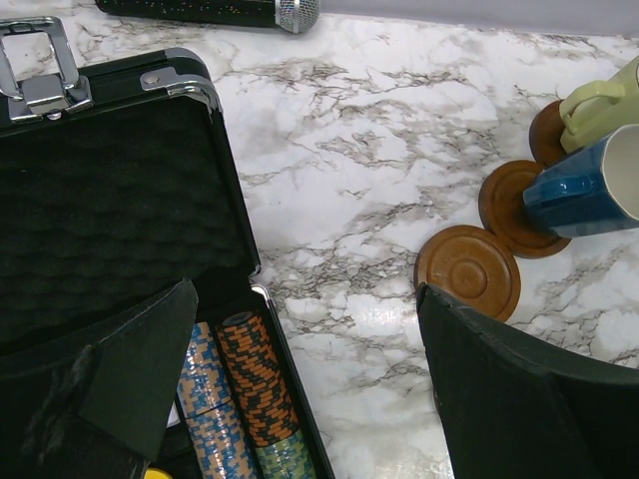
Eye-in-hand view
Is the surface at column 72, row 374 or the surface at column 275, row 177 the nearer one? the surface at column 72, row 374
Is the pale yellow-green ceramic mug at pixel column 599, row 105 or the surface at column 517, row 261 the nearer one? the pale yellow-green ceramic mug at pixel column 599, row 105
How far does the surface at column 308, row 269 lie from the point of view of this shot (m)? 0.383 m
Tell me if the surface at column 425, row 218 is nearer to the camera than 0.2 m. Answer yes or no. no
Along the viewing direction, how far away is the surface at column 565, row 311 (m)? 0.405 m
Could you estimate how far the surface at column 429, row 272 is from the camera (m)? 0.386 m
